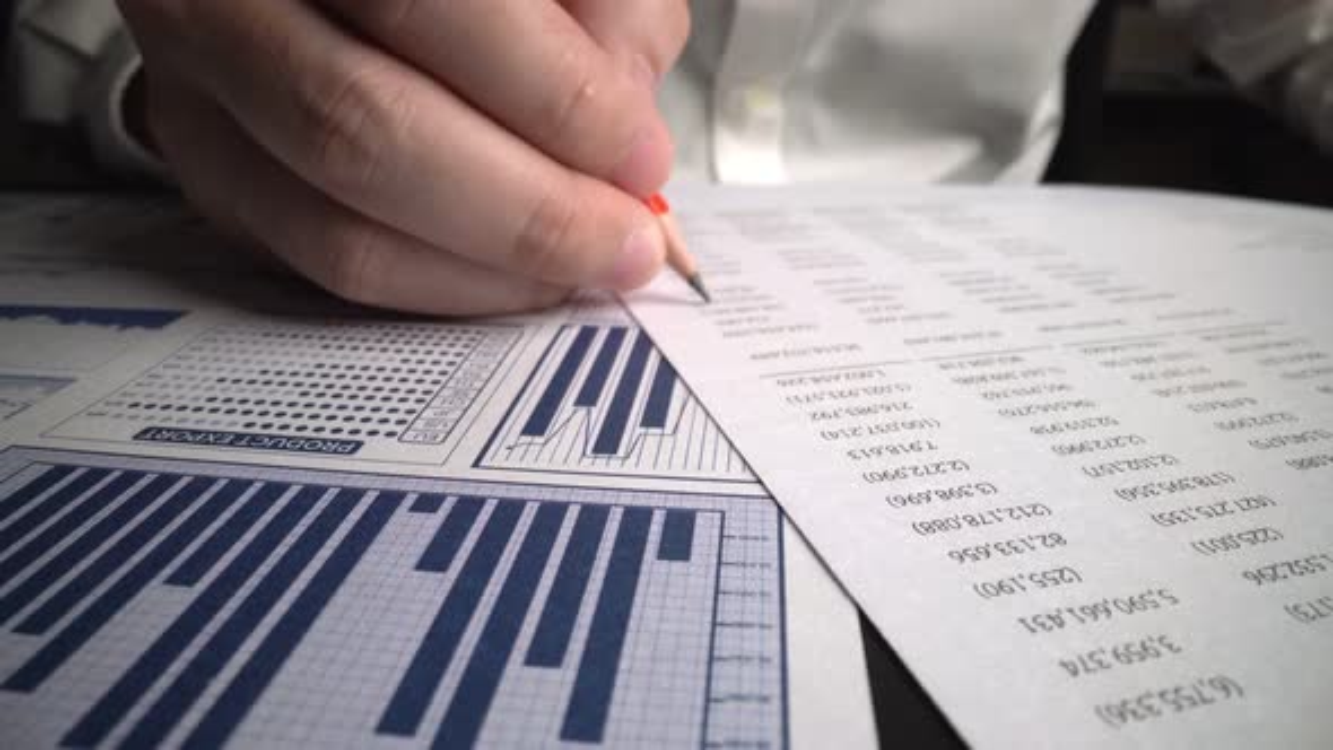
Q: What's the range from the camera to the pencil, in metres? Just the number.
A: 0.159
